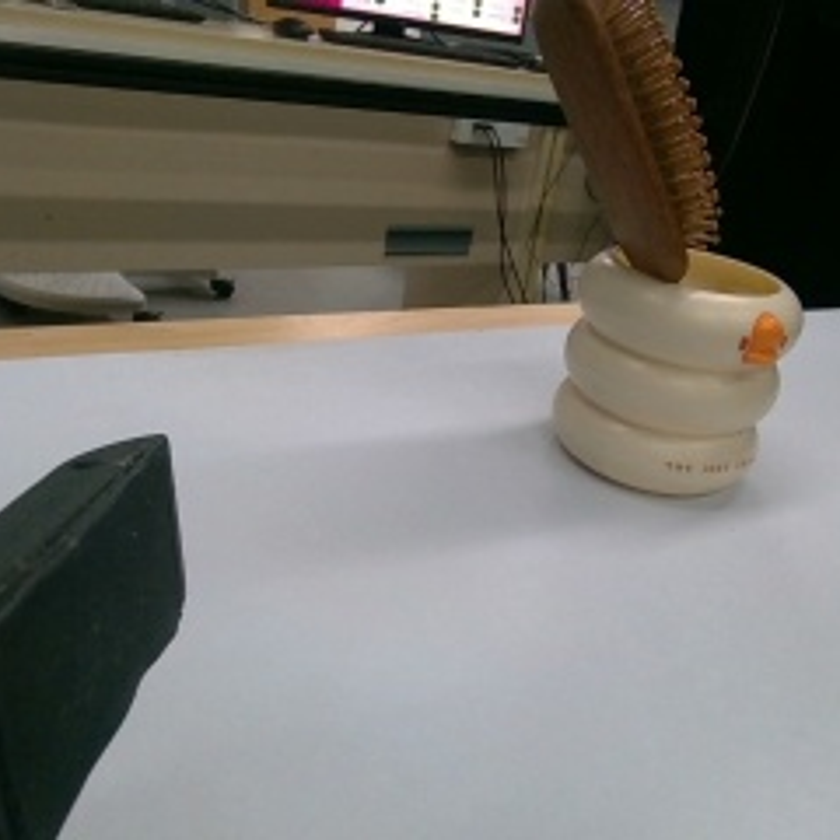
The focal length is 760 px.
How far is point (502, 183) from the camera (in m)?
1.663
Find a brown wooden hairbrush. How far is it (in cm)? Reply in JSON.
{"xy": [614, 64], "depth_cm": 27.3}
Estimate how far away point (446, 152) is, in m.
1.579
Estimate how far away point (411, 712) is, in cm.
22.4
